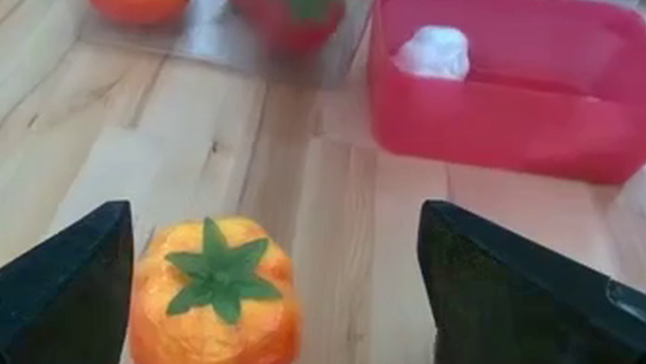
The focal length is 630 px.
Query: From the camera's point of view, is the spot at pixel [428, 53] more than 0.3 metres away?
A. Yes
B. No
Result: A
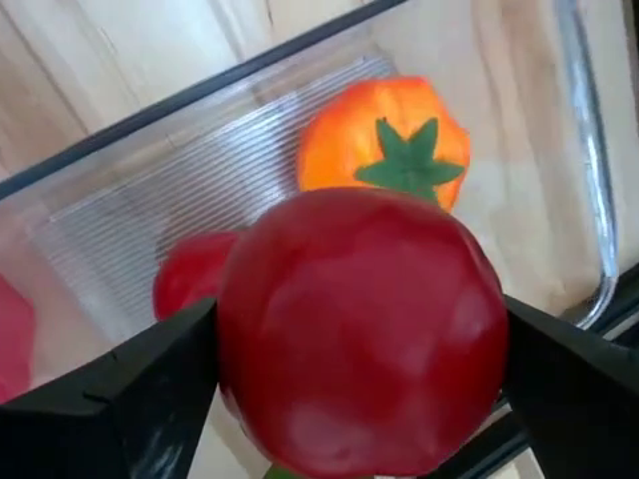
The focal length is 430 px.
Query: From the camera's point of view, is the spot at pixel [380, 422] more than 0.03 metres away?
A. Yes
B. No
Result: A
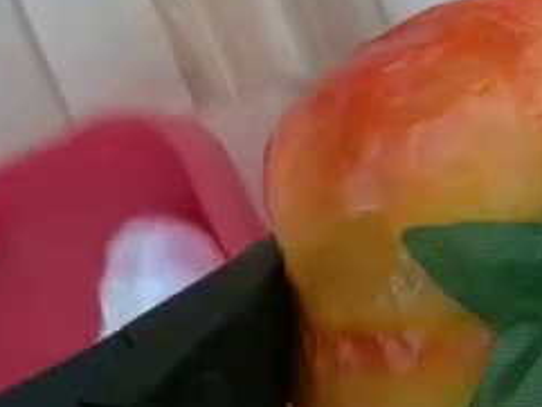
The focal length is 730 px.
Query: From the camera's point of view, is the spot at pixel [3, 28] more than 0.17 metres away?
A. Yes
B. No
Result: A
